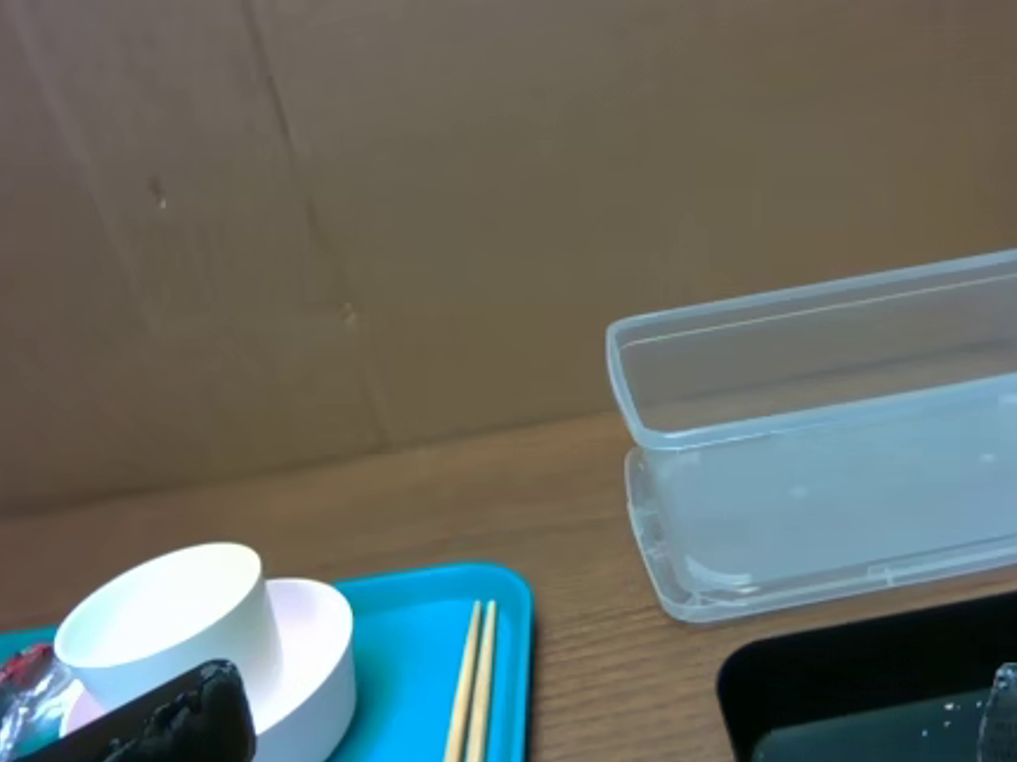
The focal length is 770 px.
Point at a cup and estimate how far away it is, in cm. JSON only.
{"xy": [143, 623], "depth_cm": 32.0}
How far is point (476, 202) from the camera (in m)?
0.568
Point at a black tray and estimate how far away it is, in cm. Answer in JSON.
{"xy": [847, 699], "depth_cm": 31.8}
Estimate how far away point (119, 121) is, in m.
0.523
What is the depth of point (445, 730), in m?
0.345
